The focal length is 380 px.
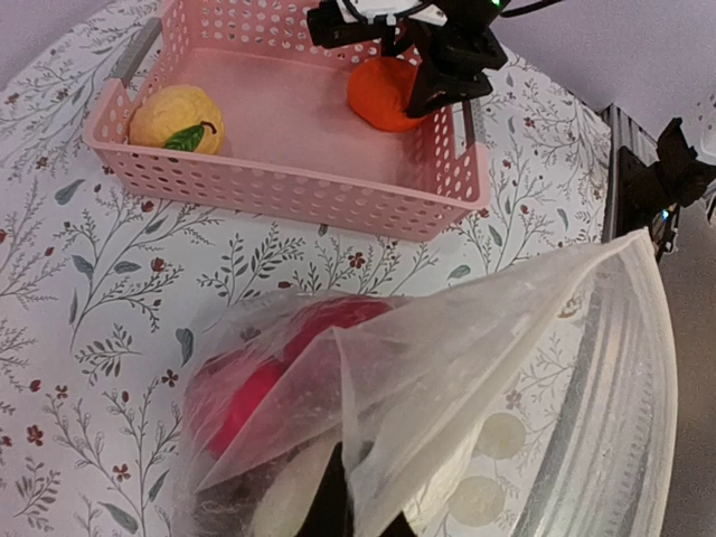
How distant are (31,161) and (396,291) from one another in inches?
14.48

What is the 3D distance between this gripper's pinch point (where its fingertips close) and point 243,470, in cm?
10.9

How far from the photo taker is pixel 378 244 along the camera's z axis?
0.32 metres

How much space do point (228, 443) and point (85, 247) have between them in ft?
0.67

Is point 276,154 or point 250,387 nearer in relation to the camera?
point 250,387

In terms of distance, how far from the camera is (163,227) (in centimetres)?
28.1

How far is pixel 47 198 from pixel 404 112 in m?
0.34

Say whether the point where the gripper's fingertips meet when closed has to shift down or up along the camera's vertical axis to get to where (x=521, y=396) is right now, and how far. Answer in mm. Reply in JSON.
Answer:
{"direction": "down", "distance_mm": 68}

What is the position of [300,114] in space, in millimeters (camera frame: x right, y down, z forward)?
(-52, -143, 347)

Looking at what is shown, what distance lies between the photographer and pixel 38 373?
0.22 m

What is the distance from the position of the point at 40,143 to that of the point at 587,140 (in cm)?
67.5

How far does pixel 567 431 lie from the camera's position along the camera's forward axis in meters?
0.30

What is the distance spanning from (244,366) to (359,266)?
13.8cm

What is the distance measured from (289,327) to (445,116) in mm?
230

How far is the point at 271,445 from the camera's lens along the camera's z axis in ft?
0.55

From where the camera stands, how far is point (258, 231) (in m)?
0.30

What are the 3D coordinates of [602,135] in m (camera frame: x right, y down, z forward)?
(0.381, -0.196, 0.480)

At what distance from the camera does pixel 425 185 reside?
341 mm

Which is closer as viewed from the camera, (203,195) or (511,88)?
(203,195)

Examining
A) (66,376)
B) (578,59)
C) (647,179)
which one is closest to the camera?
(66,376)

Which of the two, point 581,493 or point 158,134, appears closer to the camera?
point 158,134

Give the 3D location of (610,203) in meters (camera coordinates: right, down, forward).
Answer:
(0.340, -0.080, 0.426)

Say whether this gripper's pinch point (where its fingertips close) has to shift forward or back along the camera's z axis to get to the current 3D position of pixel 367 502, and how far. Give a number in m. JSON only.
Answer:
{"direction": "back", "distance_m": 0.029}

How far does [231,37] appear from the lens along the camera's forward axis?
0.33 metres

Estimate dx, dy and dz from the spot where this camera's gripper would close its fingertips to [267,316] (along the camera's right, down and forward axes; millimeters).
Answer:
(-63, -14, 177)

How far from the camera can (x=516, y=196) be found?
38.1 centimetres

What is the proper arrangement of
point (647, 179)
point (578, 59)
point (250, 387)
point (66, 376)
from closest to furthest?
point (250, 387) < point (66, 376) < point (647, 179) < point (578, 59)
